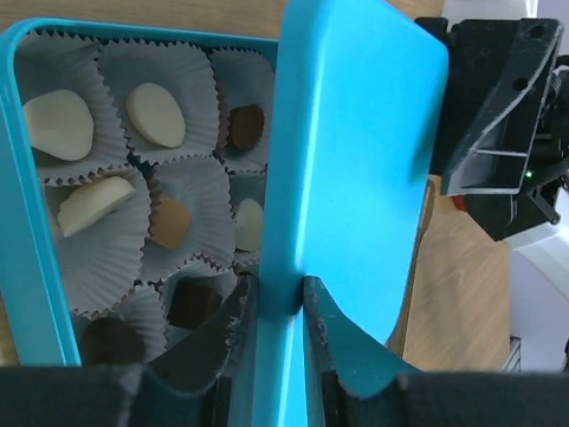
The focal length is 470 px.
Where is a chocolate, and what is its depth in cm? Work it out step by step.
Position in the image: (58, 123)
Endpoints: (54, 90), (66, 160)
Span in pixels = sqrt((66 - 54)^2 + (160 - 90)^2) = 71 px
Physical span ≈ 3.1 cm
Distance from the camera = focal length * physical span / span in pixels = 470 * 3.1 / 71 = 20.5 cm
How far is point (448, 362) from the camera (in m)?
0.666
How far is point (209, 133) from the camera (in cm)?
27.0
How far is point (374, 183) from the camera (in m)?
0.190
